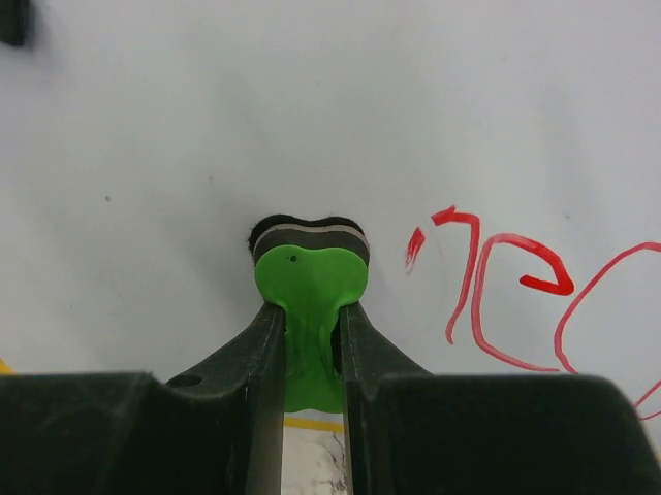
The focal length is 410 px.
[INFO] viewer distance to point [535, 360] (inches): 7
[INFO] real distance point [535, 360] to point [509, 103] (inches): 4
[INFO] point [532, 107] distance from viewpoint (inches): 5
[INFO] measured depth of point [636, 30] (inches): 5
